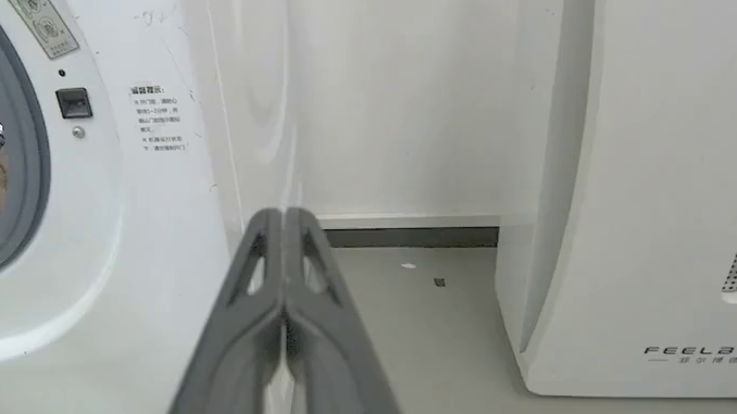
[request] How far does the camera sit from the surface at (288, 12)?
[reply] About 79.0 cm
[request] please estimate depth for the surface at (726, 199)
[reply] About 54.5 cm
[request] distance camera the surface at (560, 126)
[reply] About 55.8 cm
